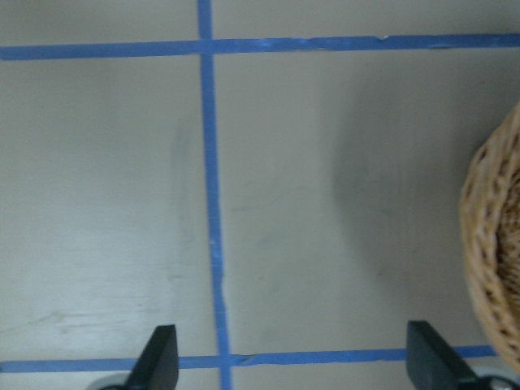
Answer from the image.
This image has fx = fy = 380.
Depth-wise, along the approach, the basket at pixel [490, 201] lies in front of the fingers by 2.1 inches.
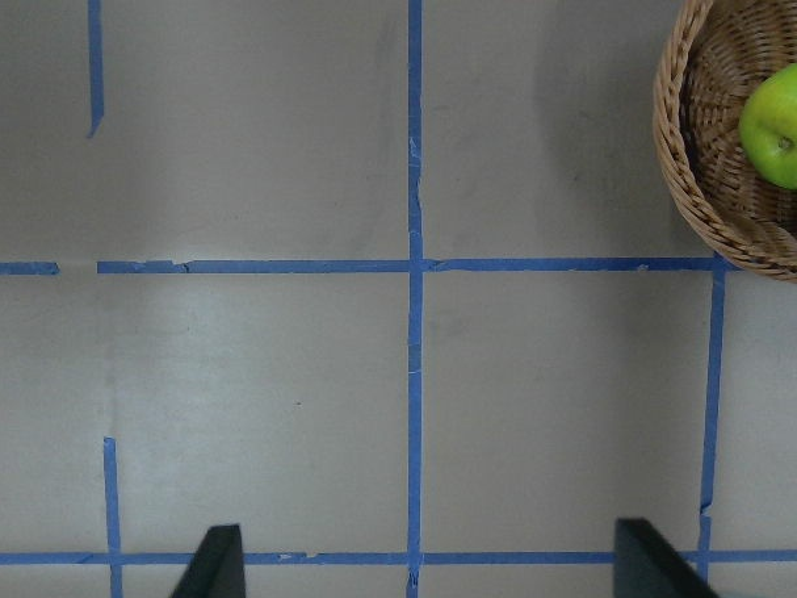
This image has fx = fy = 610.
Depth-wise, along the approach, the apple lies in front of the fingers by 9.9 inches.
